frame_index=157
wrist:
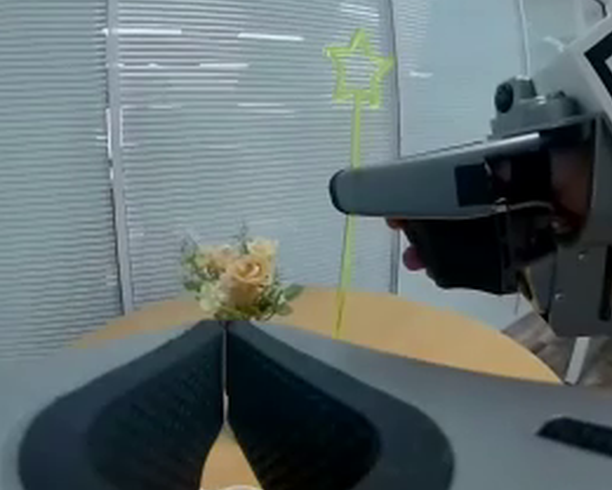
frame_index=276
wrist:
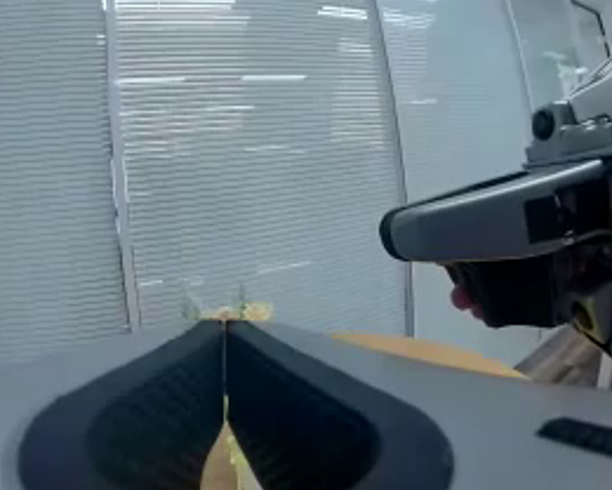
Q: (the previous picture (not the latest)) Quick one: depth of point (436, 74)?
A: 57.4 inches
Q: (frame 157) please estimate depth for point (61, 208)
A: 34.5 inches
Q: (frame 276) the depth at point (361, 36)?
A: 50.8 inches
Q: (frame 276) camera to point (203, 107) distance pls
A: 41.0 inches
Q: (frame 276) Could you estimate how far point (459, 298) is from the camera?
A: 8.8 inches
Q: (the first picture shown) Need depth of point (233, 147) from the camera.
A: 42.8 inches
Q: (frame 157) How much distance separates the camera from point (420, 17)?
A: 52.9 inches
